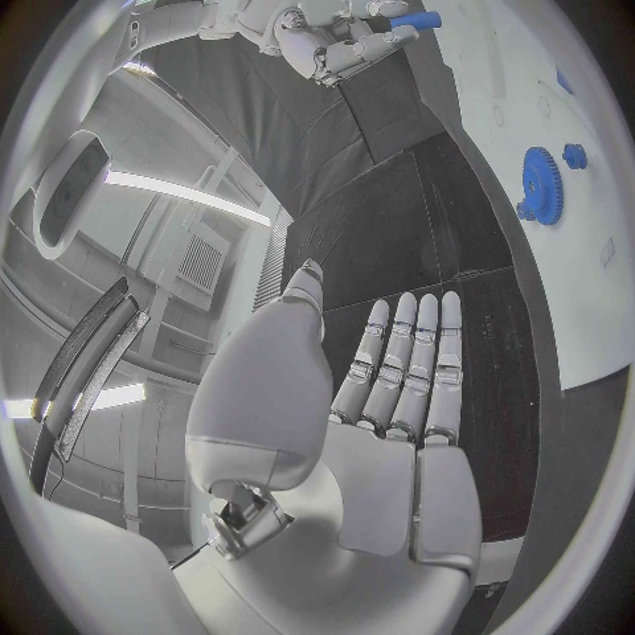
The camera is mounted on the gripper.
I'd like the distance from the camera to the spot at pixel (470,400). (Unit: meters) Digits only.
0.455
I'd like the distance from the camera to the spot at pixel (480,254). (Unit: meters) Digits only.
0.513
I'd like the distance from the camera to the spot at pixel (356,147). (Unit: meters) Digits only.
0.921
